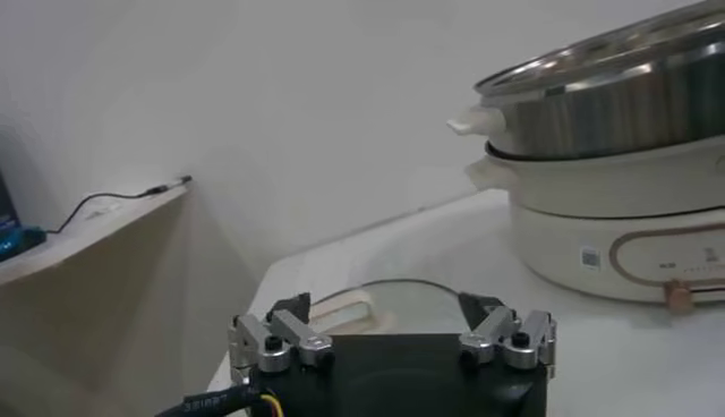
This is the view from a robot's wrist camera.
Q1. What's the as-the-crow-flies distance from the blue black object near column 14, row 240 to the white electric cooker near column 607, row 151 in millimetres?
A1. 719

